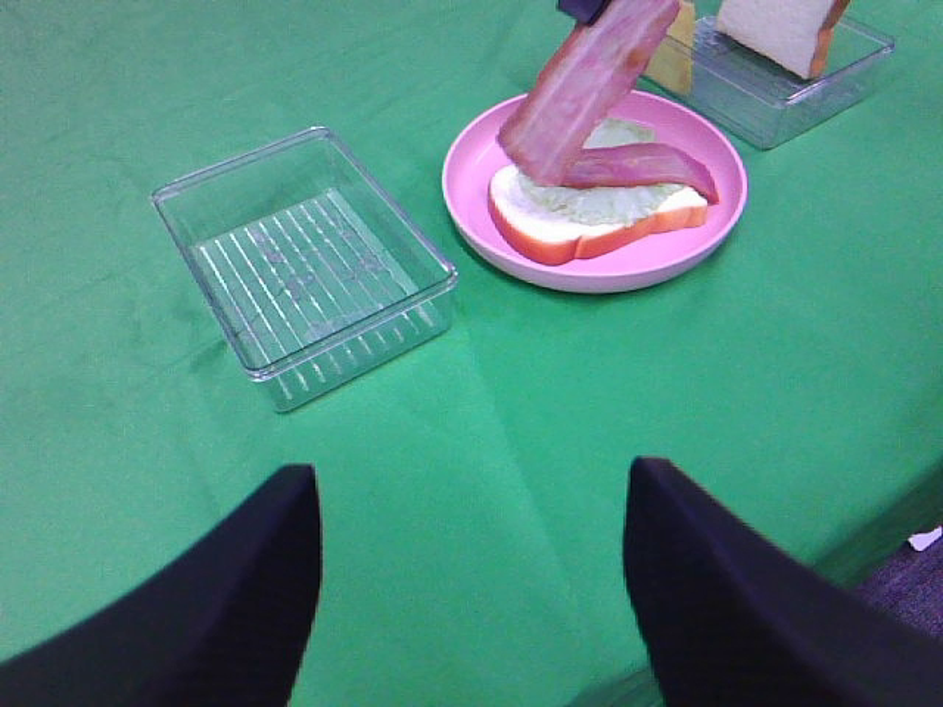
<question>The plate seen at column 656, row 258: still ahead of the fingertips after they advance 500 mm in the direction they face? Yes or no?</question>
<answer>no</answer>
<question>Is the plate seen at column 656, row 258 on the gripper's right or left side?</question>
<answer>right</answer>
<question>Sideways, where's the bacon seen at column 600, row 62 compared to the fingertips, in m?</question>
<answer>right 0.083</answer>
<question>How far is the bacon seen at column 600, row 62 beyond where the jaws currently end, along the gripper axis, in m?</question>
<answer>0.352</answer>
